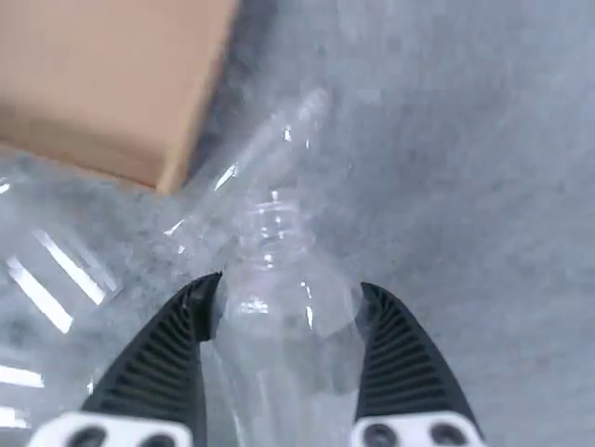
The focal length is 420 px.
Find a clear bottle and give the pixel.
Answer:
(273, 316)

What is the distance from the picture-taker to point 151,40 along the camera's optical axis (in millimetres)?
240

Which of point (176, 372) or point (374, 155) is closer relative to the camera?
point (176, 372)

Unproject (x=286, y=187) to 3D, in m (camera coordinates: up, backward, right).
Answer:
(0.022, -0.247, -0.011)

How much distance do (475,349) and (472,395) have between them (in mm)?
30

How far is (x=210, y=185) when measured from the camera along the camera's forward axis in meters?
0.241

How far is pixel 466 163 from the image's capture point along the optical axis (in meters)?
0.263

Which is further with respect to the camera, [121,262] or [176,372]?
[121,262]

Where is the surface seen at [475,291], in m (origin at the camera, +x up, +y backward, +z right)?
(-0.042, -0.266, 0.107)

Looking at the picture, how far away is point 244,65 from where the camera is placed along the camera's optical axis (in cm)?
24.2

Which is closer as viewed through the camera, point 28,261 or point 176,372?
point 176,372

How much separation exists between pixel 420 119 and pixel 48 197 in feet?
0.713

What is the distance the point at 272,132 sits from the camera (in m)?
0.245

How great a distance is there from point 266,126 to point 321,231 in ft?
0.228

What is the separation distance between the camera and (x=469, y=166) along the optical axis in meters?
0.263

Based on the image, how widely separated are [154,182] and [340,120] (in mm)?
115

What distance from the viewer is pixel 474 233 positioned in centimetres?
26.5

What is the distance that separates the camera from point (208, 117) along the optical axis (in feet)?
0.788
